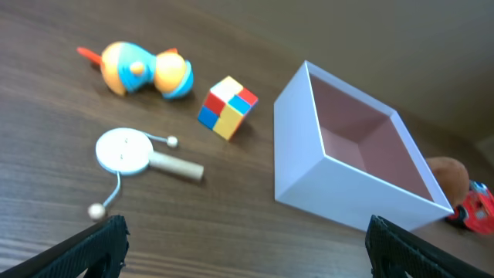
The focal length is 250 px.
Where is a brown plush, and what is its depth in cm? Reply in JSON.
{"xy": [448, 169], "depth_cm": 40.9}
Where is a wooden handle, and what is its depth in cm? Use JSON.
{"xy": [165, 162], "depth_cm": 24.7}
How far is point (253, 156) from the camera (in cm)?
33.2
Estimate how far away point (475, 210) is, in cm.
42.9
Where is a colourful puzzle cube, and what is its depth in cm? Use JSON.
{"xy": [230, 101], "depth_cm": 29.7}
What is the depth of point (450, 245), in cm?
41.4
